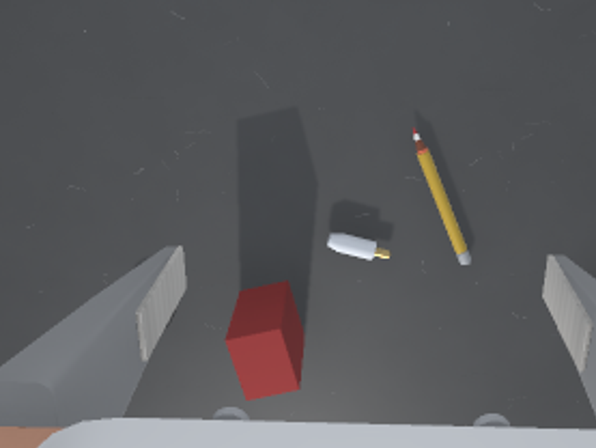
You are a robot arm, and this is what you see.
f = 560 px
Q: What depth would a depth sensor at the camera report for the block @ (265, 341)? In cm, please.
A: 34.6 cm
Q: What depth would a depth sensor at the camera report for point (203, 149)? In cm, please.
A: 34.8 cm
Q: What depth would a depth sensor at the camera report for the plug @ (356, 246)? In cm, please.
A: 35.8 cm
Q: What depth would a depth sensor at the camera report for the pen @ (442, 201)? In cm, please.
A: 34.3 cm
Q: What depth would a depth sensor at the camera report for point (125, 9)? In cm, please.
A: 31.3 cm
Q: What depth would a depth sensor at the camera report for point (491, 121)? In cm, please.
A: 32.5 cm
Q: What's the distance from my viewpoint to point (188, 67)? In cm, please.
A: 32.5 cm
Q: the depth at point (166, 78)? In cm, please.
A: 32.9 cm
